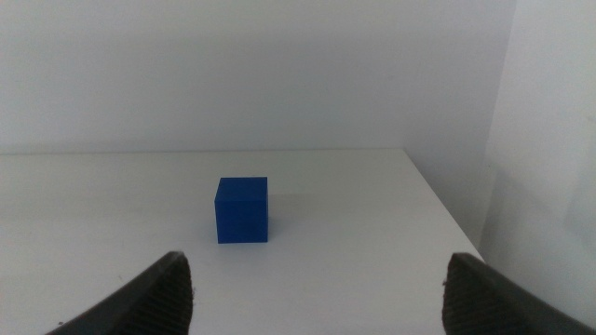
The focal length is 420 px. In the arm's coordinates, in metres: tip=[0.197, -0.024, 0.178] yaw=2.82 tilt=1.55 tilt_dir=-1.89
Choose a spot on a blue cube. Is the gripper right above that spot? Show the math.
Blue cube: pixel (241, 209)
Where the gripper would land: below the image
Offset right in the image ≈ -0.062 m
Offset up in the image ≈ 0.266 m
Image right, in the arm's axes = (cos(yaw), sin(yaw)) = (cos(2.82), sin(2.82)) = (-0.949, 0.316)
Image up, in the arm's axes = (-sin(yaw), cos(yaw)) = (-0.316, -0.949)
Move = offset right × image right + offset up × image up = -0.062 × (-0.949, 0.316) + 0.266 × (-0.316, -0.949) = (-0.025, -0.272) m
New position = tip + move = (0.197, -0.024) + (-0.025, -0.272) = (0.172, -0.296) m
Distance to move = √((-0.025)² + (-0.272)²) = 0.273 m
Lined up (within 0.02 m)? 0.273 ≥ 0.02, so no
